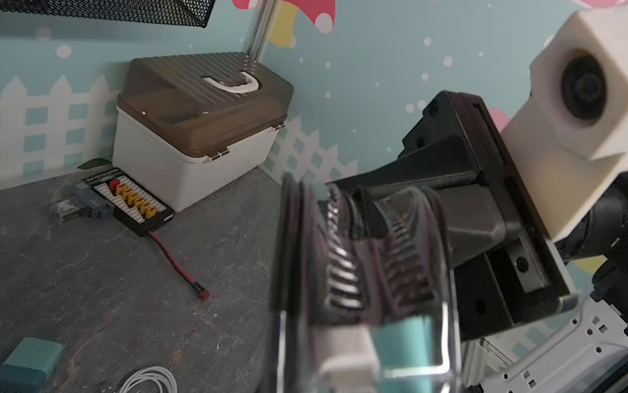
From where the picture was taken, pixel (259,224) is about 78.0 centimetres away.
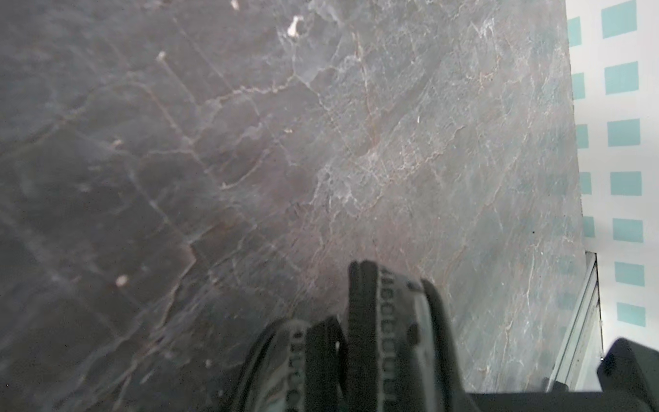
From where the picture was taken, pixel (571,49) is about 37.5 centimetres away.
